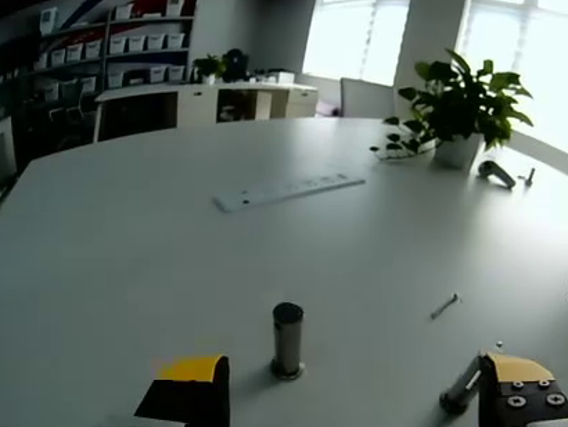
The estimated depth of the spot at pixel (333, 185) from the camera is 53.1 centimeters.
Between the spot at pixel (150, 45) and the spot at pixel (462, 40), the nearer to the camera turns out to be the spot at pixel (462, 40).
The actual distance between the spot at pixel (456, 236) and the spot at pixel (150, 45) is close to 509.0 centimeters.
